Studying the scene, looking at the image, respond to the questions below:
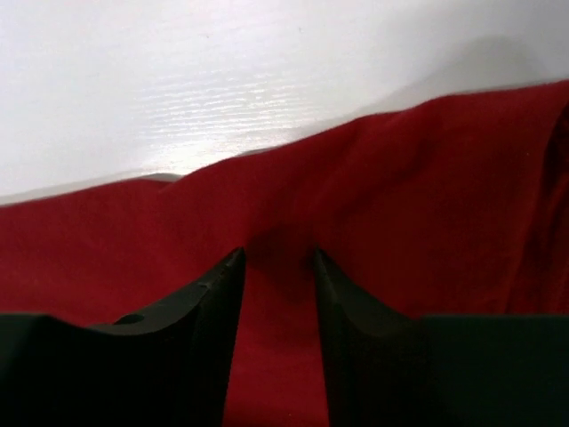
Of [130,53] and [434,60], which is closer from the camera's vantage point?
[434,60]

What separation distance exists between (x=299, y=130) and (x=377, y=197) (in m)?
0.04

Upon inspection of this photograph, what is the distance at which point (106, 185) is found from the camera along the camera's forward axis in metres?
0.16

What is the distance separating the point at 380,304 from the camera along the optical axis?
0.09 m

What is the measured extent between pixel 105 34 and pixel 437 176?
0.495 feet

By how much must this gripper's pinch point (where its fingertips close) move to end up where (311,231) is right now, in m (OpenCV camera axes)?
(0.014, -0.010, -0.004)

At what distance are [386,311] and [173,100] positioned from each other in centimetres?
12.3

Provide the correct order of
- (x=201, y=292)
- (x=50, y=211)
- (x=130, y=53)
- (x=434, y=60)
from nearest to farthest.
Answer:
(x=201, y=292) → (x=434, y=60) → (x=130, y=53) → (x=50, y=211)

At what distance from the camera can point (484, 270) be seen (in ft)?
0.44

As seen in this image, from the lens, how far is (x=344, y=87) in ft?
0.45

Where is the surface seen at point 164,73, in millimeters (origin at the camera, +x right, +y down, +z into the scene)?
(-55, -59, 148)

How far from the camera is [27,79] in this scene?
0.16 metres

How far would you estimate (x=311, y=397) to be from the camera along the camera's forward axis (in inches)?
6.59

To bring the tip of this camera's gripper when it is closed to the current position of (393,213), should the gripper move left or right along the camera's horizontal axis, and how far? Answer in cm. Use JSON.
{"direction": "right", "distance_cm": 4.6}

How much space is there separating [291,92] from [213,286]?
0.08 metres

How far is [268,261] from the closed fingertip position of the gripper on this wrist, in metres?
0.006

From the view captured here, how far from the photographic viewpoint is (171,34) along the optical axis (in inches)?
5.67

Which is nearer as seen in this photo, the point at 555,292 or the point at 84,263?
the point at 555,292

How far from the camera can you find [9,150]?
0.561 ft

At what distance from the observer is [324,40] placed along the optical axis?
0.440ft

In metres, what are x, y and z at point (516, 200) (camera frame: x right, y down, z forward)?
(0.082, -0.004, 0.127)

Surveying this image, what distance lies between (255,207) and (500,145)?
0.09 meters

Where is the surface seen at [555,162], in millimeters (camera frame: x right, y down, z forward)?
(95, -18, 125)

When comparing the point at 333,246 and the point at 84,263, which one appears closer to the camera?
the point at 333,246

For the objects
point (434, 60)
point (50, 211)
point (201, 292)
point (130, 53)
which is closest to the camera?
point (201, 292)

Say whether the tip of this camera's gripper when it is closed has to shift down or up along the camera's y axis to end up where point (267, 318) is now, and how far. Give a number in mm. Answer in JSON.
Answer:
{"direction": "down", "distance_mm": 29}

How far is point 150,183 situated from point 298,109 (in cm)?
7.3
